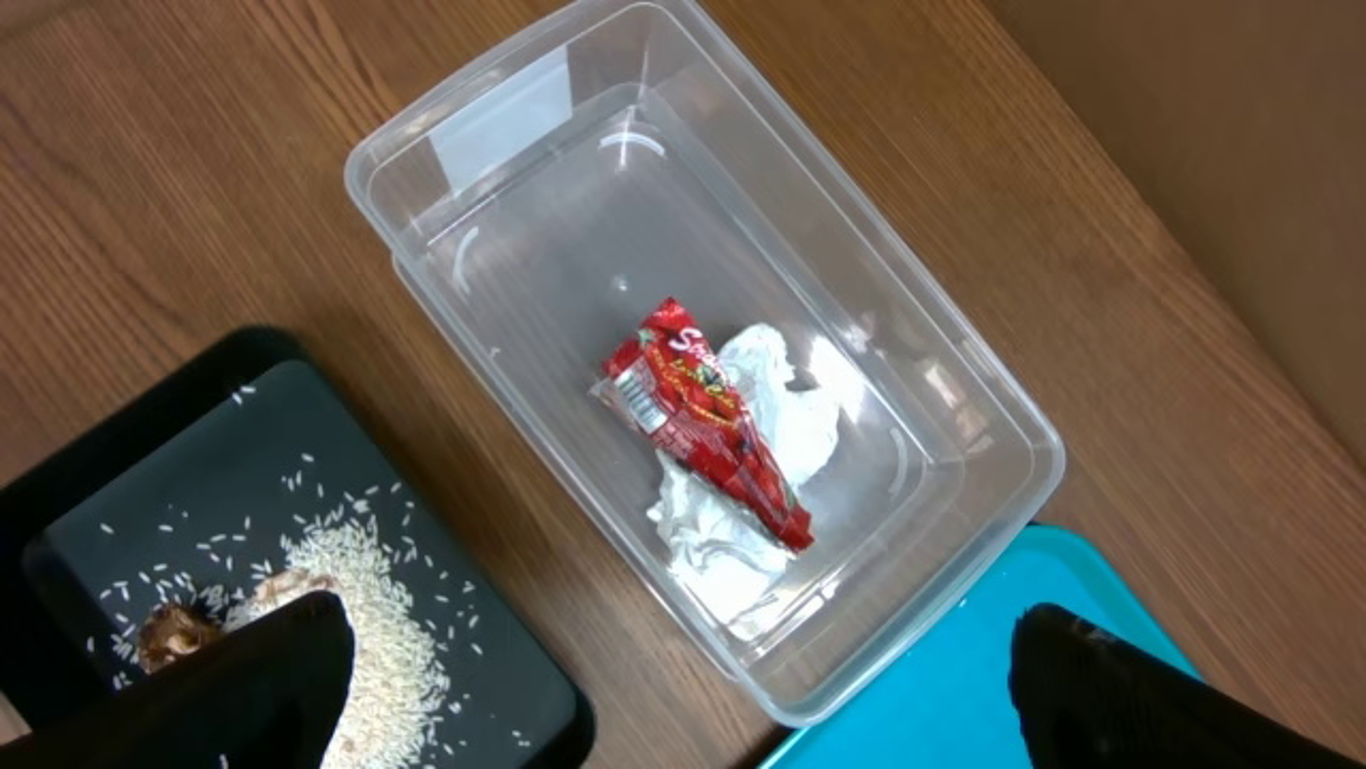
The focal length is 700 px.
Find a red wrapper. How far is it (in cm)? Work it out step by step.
Pixel: (716, 430)
Opposite edges: (627, 340), (810, 522)
Size in pixels = sqrt((810 - 627)**2 + (522 - 340)**2) = 258 px
True size ~ 12.6 cm
Depth = focal length * true size / size in pixels = 700 * 12.6 / 258 = 34.2 cm
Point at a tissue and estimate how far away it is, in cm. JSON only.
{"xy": [780, 417], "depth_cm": 37.5}
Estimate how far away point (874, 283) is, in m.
0.362
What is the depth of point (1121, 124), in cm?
46.5
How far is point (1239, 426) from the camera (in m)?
0.462
